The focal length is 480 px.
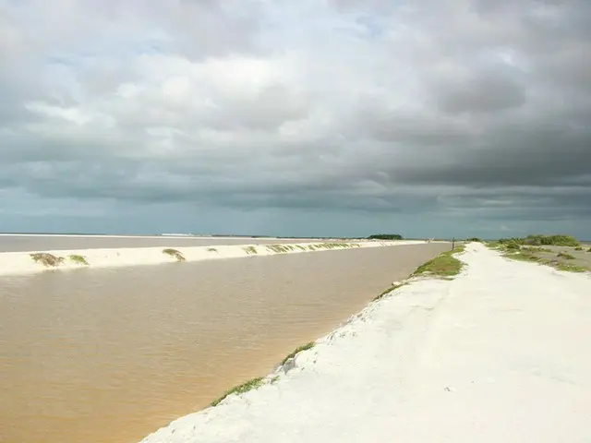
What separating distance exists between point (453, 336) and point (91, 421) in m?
10.00

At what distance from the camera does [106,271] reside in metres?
39.3

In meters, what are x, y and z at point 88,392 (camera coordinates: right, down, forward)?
(-4.39, 3.63, 10.09)

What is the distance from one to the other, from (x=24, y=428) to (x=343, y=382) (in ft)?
19.2

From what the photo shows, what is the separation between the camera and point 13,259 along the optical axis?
1551 inches

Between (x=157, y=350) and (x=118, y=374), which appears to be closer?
(x=118, y=374)

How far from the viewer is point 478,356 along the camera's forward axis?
1166 centimetres

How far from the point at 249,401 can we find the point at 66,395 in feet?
13.9

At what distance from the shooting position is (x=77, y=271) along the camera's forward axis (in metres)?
38.7

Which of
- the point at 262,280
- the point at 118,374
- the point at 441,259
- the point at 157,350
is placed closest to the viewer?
the point at 118,374

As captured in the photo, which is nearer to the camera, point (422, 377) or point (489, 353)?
point (422, 377)

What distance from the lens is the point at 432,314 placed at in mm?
17953

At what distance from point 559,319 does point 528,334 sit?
3.61 metres

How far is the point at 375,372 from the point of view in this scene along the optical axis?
10.3m

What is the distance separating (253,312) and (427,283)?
13.5 meters

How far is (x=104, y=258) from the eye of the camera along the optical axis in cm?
4803

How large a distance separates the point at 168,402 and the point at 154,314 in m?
10.5

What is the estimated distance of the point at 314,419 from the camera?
7.56 meters

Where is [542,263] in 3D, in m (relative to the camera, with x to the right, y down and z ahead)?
(27.24, 4.63, 52.53)

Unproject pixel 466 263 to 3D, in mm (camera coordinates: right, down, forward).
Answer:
(18182, 4460, 50562)

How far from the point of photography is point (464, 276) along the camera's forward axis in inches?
1389

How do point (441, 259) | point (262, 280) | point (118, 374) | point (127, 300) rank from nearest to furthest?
point (118, 374) → point (127, 300) → point (262, 280) → point (441, 259)

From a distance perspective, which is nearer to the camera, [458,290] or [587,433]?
[587,433]
